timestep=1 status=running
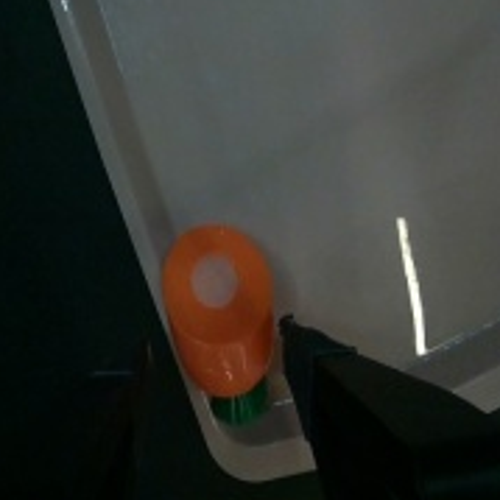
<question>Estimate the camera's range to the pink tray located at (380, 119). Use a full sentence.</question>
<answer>The distance between the lens and the pink tray located at (380, 119) is 147 millimeters.</answer>
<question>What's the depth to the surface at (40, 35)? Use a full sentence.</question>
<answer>The surface at (40, 35) has a depth from the camera of 146 millimeters.</answer>
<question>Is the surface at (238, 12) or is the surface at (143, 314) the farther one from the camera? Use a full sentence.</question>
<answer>Comparing the surface at (238, 12) with the surface at (143, 314), the object at greater depth is the surface at (143, 314).</answer>
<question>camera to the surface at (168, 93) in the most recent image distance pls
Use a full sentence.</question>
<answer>The surface at (168, 93) in the most recent image has a depth from the camera of 147 millimeters.</answer>
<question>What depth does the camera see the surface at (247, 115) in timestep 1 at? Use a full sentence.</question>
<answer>Measured from the camera, the surface at (247, 115) in timestep 1 is 148 millimeters away.</answer>
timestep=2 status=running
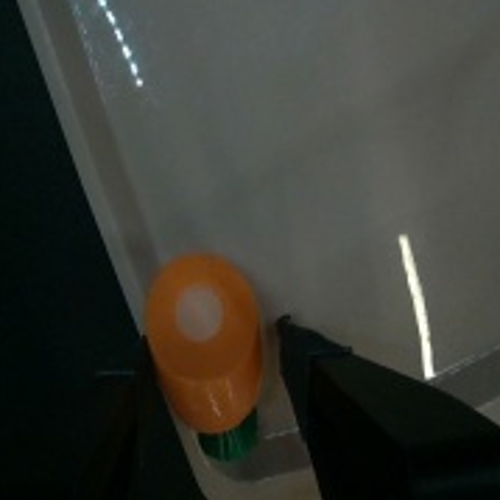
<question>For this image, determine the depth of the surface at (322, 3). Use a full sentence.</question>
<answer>The surface at (322, 3) has a depth from the camera of 133 millimeters.</answer>
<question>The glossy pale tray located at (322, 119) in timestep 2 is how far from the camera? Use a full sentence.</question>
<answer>The depth of the glossy pale tray located at (322, 119) in timestep 2 is 139 millimeters.</answer>
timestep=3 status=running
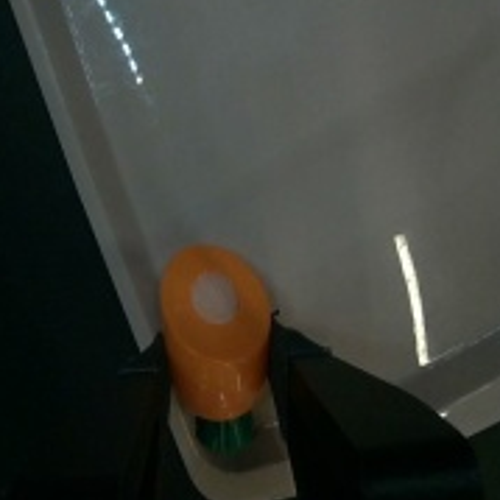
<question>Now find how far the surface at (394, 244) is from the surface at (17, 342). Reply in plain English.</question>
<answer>Straight-line distance, the surface at (17, 342) to the surface at (394, 244): 142 millimeters.</answer>
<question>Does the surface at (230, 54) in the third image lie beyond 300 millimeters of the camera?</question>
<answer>no</answer>
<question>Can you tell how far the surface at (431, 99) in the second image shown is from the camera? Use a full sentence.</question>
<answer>The z-distance from the camera to the surface at (431, 99) in the second image shown is 137 millimeters.</answer>
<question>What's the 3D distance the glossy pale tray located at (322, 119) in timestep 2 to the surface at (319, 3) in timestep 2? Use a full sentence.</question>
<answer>Going straight from the glossy pale tray located at (322, 119) in timestep 2 to the surface at (319, 3) in timestep 2 covers 25 millimeters.</answer>
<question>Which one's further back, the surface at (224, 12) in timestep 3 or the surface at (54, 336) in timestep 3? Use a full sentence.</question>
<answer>For the surface at (224, 12) in timestep 3 versus the surface at (54, 336) in timestep 3, the deeper object is the surface at (54, 336) in timestep 3.</answer>
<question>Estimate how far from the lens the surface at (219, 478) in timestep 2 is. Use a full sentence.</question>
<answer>Seen from the camera, the surface at (219, 478) in timestep 2 lies at a depth of 163 millimeters.</answer>
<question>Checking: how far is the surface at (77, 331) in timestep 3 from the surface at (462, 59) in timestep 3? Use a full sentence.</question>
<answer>The vector from the surface at (77, 331) in timestep 3 to the surface at (462, 59) in timestep 3 has a length of 146 millimeters.</answer>
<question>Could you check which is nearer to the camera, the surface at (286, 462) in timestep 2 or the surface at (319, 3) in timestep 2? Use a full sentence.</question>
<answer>In the depth comparison of the surface at (286, 462) in timestep 2 and the surface at (319, 3) in timestep 2, the closer one is the surface at (319, 3) in timestep 2.</answer>
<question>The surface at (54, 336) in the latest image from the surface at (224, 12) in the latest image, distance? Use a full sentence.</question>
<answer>The straight-line distance between the surface at (54, 336) in the latest image and the surface at (224, 12) in the latest image is 107 millimeters.</answer>
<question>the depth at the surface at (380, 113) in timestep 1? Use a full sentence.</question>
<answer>In camera coordinates, the surface at (380, 113) in timestep 1 has a depth of 146 millimeters.</answer>
